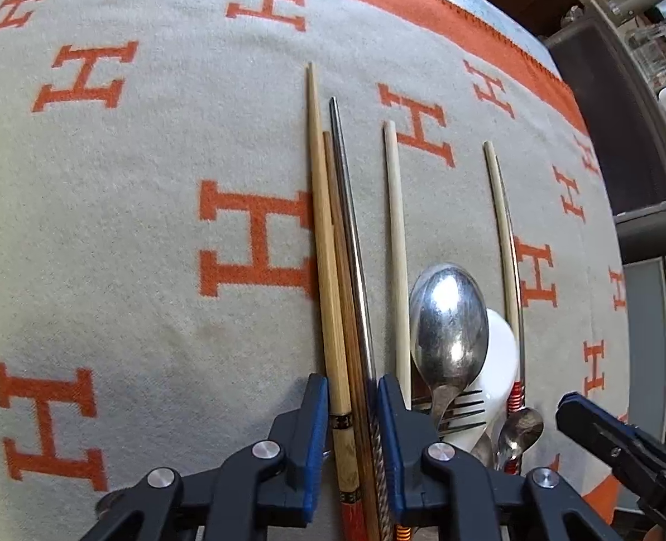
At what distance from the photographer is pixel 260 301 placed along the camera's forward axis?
123 millimetres

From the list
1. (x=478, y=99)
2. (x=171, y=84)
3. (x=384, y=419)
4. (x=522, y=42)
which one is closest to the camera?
(x=384, y=419)

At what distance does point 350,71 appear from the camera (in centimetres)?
16.5

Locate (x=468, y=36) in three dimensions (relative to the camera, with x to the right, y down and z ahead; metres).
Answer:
(0.116, -0.210, 0.235)

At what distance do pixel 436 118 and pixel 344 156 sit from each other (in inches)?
3.10

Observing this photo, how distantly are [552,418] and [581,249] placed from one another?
144 mm

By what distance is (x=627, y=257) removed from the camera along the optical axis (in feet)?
1.765

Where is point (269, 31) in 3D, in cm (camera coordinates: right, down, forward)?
(-3.5, -12.9, 15.0)

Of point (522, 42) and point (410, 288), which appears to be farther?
point (522, 42)

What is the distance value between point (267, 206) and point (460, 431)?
0.402 ft

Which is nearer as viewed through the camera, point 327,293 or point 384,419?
point 384,419

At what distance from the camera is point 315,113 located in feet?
0.483

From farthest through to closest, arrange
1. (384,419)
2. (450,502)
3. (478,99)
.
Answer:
(478,99)
(384,419)
(450,502)

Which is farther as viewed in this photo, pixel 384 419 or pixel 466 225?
pixel 466 225

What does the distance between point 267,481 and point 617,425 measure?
16.6cm

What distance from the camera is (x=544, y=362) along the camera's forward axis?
7.23 inches

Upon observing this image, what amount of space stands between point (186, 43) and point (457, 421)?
0.215 meters

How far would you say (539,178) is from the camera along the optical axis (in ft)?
0.730

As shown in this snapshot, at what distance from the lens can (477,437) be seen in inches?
5.04

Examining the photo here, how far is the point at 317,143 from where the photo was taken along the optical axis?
0.468 ft

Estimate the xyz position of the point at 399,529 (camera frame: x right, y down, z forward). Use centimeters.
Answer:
(2.7, 10.6, 11.0)

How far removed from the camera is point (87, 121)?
0.349 feet
